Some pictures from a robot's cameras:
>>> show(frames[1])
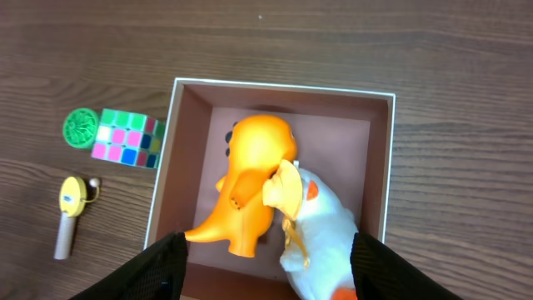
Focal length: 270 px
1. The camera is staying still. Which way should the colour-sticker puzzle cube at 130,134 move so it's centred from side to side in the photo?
right
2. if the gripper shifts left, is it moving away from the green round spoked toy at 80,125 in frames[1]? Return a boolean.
false
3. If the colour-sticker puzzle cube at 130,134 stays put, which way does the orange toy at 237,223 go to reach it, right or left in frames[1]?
left
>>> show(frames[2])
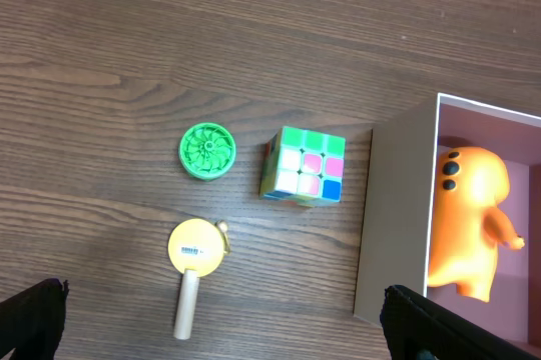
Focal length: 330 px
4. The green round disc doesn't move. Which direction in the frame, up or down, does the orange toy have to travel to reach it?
up
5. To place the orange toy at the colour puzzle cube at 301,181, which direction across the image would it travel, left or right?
left
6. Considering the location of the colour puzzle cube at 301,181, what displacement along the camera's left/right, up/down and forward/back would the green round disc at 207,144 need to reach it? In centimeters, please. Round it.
right: 8, down: 3 and back: 3
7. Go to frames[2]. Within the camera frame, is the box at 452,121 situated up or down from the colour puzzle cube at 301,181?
up
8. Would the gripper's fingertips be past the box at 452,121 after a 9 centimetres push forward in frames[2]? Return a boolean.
false
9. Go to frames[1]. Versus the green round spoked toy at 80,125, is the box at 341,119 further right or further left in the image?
right
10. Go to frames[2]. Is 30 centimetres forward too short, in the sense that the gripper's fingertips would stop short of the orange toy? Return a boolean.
false
